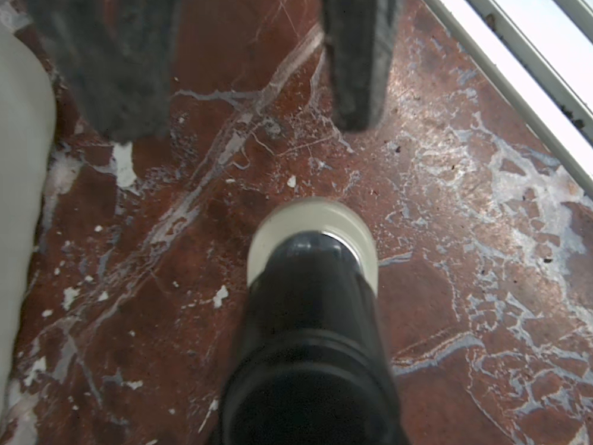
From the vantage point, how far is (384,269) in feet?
0.56

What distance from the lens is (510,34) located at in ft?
0.57

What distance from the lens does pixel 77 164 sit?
0.615 feet

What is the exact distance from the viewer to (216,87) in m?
0.18

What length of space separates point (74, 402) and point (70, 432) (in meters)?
0.01

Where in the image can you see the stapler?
[311, 279]

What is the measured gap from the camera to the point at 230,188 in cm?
17.9

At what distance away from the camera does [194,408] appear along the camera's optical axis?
17.5 centimetres

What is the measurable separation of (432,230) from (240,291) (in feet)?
0.28

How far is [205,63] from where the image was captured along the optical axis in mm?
184

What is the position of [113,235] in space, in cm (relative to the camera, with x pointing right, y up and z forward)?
(-8.2, -0.5, 18.3)

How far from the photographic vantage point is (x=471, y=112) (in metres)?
0.17

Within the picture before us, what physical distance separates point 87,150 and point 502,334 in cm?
19.6

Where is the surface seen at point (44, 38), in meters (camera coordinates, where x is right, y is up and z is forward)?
(-0.040, 0.028, 0.064)

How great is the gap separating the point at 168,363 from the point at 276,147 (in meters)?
0.10

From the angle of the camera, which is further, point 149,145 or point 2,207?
point 149,145

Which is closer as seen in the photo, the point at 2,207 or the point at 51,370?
the point at 2,207
